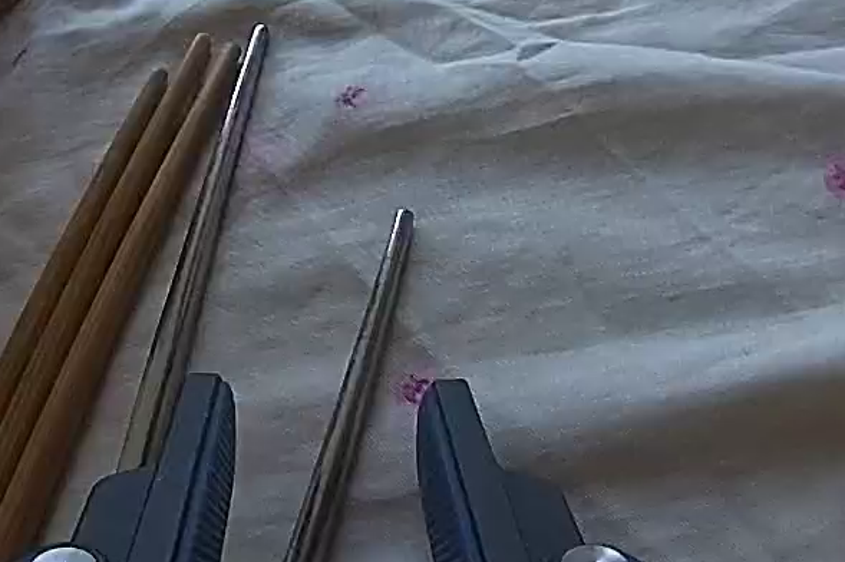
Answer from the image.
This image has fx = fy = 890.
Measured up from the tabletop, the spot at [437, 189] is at 0 mm.
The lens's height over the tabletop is 127 mm.
